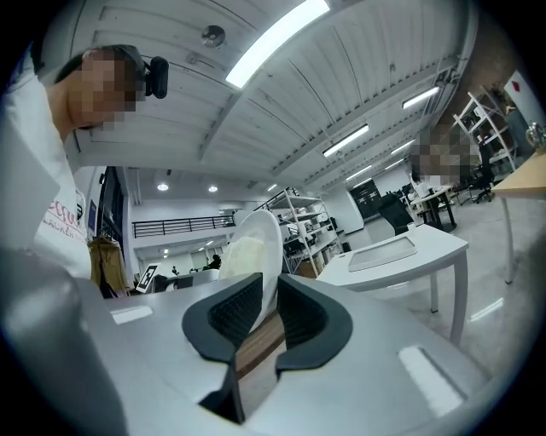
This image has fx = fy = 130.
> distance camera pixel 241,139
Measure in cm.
Approx. 158.6 centimeters.
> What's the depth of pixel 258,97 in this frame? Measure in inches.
Approx. 42.7 inches.
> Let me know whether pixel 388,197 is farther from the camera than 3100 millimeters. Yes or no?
No.
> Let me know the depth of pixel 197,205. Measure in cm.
Approx. 561.7 centimeters.
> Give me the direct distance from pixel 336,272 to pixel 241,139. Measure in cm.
Approx. 181.0 centimeters.
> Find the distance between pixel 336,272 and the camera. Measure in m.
Approx. 0.538 meters.
